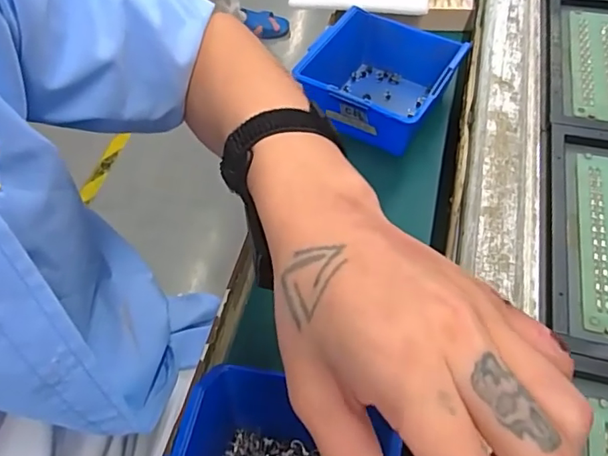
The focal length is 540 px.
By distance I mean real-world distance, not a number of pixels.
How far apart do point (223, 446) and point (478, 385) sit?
22.7 cm

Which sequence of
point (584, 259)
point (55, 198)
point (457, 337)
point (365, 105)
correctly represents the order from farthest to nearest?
1. point (365, 105)
2. point (584, 259)
3. point (55, 198)
4. point (457, 337)

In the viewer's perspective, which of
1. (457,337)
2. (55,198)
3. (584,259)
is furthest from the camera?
(584,259)

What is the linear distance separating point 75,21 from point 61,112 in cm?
4.8

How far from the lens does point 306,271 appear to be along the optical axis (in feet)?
0.702

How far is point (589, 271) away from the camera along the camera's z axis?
0.342 meters

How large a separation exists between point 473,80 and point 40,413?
0.383 meters

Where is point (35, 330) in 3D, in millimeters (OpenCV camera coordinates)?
(-110, 41, 232)

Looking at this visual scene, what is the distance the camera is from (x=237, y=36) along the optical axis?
0.342 metres

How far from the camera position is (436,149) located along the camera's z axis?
50.2cm

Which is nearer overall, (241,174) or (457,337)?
(457,337)

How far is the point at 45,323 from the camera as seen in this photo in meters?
0.234

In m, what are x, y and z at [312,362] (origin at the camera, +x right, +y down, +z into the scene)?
(0.004, 0.048, 0.202)

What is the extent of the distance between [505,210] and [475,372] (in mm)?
210

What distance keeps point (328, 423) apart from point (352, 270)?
5.4cm

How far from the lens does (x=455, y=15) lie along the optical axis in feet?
1.765

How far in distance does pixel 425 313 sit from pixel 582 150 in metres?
0.286

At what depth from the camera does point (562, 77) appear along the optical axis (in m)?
0.424

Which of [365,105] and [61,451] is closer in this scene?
[61,451]

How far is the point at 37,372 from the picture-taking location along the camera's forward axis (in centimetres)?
24.0

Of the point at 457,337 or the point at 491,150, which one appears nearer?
the point at 457,337

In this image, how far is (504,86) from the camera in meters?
0.418

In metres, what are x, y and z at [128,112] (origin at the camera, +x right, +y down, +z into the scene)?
(-0.101, -0.069, 0.311)
